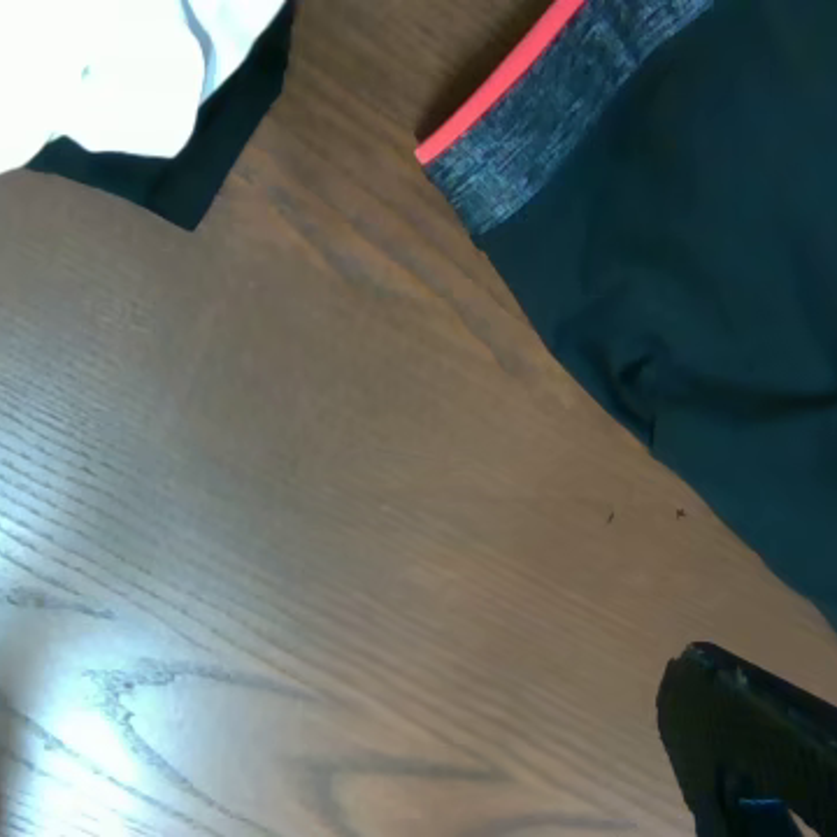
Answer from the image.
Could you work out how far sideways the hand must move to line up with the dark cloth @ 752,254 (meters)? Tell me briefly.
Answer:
My estimate is 0.205m right.
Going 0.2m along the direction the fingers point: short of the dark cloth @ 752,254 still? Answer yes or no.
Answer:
Yes.
